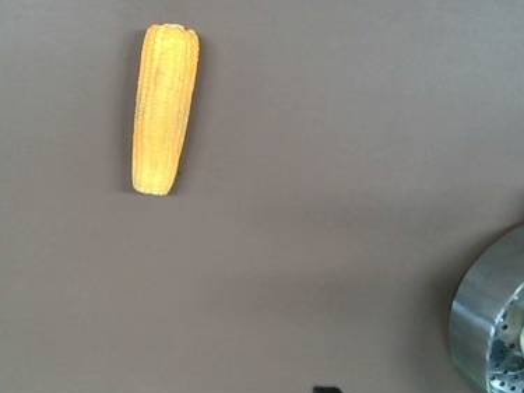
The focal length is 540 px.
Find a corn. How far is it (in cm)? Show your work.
Location: (169, 56)
Edge pixels: (152, 194), (173, 26)
Span in the image = √((173 - 152)² + (194 - 26)²) = 169 px
Physical span ≈ 15.1 cm
Distance from the camera = focal length · physical span / span in the image = 540 · 15.1 / 169 = 48.2 cm
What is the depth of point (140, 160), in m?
0.50
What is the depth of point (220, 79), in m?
0.52
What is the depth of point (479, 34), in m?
0.52
